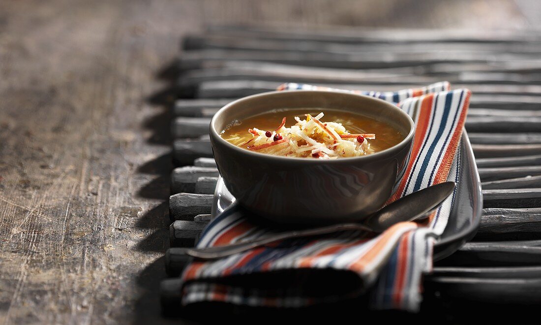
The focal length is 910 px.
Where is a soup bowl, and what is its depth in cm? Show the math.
Position in the image: (312, 175)
Opposite edges: (216, 162), (405, 163)
Size in pixels = √((405 - 216)² + (163 - 162)²) = 189 px
Real size ≈ 13.1 cm
Distance from the camera = focal length × real size / size in pixels = 910 × 13.1 / 189 = 63.1 cm
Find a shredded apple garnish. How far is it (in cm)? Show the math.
Position in the image: (309, 140)
Opposite edges: (227, 140), (374, 139)
Size in pixels = √((374 - 227)² + (140 - 139)²) = 147 px
Real size ≈ 10.5 cm
Distance from the camera = focal length × real size / size in pixels = 910 × 10.5 / 147 = 65.0 cm
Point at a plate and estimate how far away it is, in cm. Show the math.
Position in the image: (458, 214)
Opposite edges: (214, 201), (482, 206)
Size in pixels = √((482 - 214)² + (206 - 201)²) = 268 px
Real size ≈ 19.1 cm
Distance from the camera = focal length × real size / size in pixels = 910 × 19.1 / 268 = 64.9 cm
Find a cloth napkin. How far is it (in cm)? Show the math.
Position in the image: (344, 250)
Opposite edges: (183, 303), (458, 153)
Size in pixels = √((458 - 183)² + (303 - 153)²) = 313 px
Real size ≈ 20.3 cm
Distance from the camera = focal length × real size / size in pixels = 910 × 20.3 / 313 = 59.0 cm
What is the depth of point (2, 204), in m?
0.75
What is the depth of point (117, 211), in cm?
74.1
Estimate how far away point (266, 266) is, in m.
0.58
